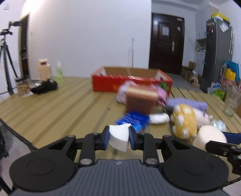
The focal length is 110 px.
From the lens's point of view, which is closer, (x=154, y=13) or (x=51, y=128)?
(x=51, y=128)

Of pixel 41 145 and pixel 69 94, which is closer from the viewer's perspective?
pixel 41 145

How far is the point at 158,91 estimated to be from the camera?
0.911 feet

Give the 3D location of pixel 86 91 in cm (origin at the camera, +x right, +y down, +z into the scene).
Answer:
(-13.8, -3.7, 45.7)

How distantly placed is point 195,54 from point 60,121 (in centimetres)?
412.9

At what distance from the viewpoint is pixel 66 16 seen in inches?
57.50

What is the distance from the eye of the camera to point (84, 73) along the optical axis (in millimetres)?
1862

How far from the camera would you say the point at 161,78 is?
21.17 inches

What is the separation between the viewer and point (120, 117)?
0.301 meters

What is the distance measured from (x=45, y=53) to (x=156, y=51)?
129.32 inches

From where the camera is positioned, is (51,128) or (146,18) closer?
(51,128)

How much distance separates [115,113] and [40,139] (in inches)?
8.38

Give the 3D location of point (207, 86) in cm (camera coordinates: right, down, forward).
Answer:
(194.3, -31.8, 192.0)

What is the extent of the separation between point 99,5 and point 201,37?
3.022 m

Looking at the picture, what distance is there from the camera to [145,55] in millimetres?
1514

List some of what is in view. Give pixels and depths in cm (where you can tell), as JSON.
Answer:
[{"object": "red cardboard box", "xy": [107, 83], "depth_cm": 44.1}, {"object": "brown sponge", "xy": [139, 99], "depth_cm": 24.4}, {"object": "yellow-and-white plush toy", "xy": [185, 120], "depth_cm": 20.4}, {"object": "white foam wedge", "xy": [118, 139], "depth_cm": 12.1}, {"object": "blue tissue pack", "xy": [133, 120], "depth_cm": 24.8}, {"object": "drinking glass", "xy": [232, 102]}]

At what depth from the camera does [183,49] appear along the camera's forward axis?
3062 mm

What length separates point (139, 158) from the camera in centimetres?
18.3
